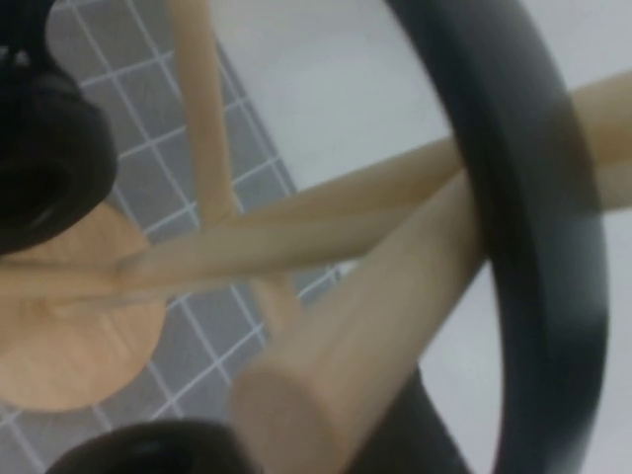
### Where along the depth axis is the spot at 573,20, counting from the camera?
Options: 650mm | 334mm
334mm

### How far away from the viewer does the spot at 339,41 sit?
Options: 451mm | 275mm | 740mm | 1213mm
451mm

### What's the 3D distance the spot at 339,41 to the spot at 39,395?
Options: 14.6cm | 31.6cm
31.6cm

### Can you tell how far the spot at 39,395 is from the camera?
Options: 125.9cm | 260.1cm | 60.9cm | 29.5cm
29.5cm

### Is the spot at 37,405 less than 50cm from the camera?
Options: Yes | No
Yes

